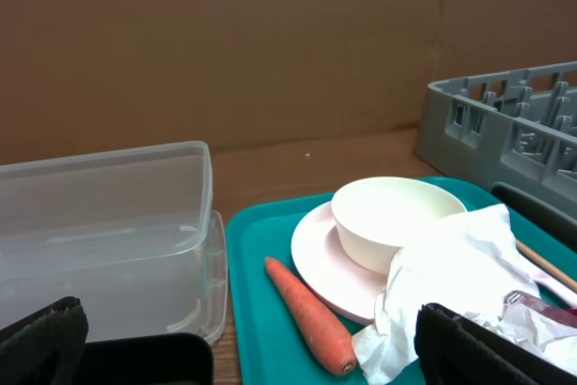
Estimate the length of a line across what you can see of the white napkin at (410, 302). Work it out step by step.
True span ~ 13.6 cm
Endpoints: (354, 336), (514, 243)
Span in the image = sqrt((514 - 354)**2 + (336 - 243)**2) = 185 px
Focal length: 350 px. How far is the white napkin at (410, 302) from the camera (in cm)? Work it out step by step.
Depth = focal length * true span / span in the image = 350 * 13.6 / 185 = 25.7 cm
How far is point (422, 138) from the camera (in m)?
0.507
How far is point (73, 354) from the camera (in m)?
0.089
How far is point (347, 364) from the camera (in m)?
0.231
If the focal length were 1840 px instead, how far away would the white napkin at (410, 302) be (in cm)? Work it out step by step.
Depth = focal length * true span / span in the image = 1840 * 13.6 / 185 = 135.3 cm
